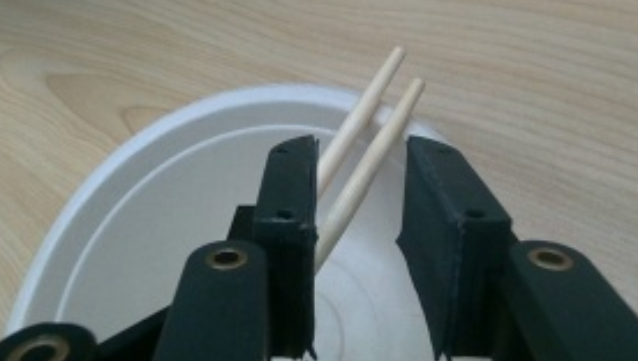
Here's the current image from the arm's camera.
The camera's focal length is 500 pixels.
Q: Camera-to-pixel <585, 42> range?
A. 8.1 centimeters
B. 17.9 centimeters
A: B. 17.9 centimeters
Q: In the actual world, pixel <611, 89> is how far from pixel <218, 297>?
A. 7.7 centimeters
B. 16.1 centimeters
A: B. 16.1 centimeters
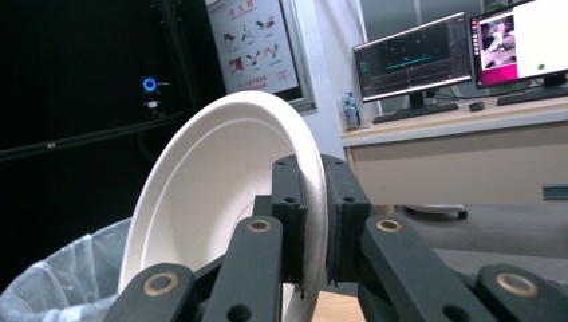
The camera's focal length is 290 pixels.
Q: Camera-to-bowl at <220, 195> range?
A. 30.0 centimeters
B. 20.2 centimeters
A: B. 20.2 centimeters
Q: In the actual world, pixel <134, 256> is how far from the bowl at <220, 195>?
A. 3.1 centimeters
B. 6.9 centimeters
C. 4.6 centimeters
A: B. 6.9 centimeters
